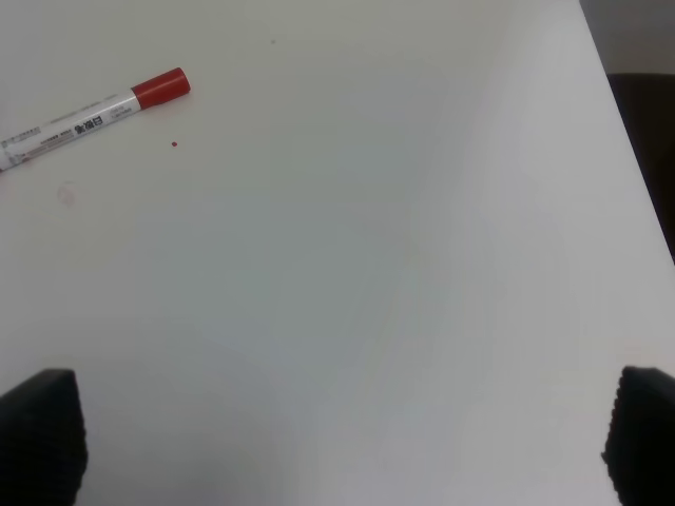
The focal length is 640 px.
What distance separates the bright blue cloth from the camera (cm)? I'd need a view that shows the bright blue cloth, and this one doesn't.
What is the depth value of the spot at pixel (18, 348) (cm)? About 34.2 cm from the camera.
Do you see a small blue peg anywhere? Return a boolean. false
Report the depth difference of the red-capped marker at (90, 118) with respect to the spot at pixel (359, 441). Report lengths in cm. The red-capped marker at (90, 118) is 8.9 cm farther back.
